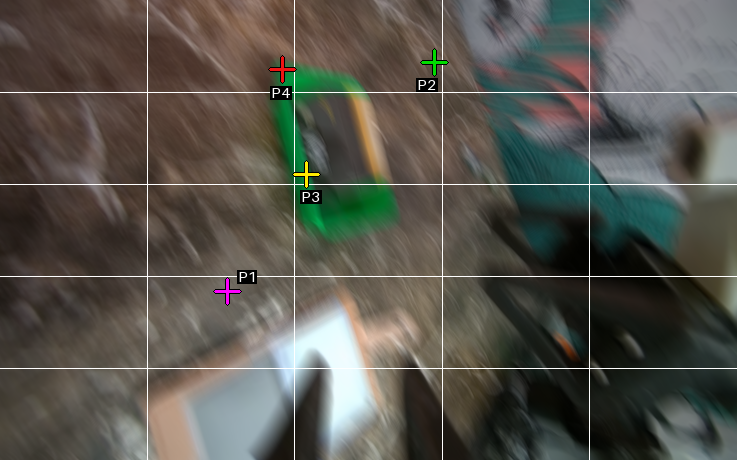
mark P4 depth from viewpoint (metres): 0.206
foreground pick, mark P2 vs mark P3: mark P3
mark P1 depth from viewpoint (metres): 0.191
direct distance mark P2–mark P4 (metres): 0.345
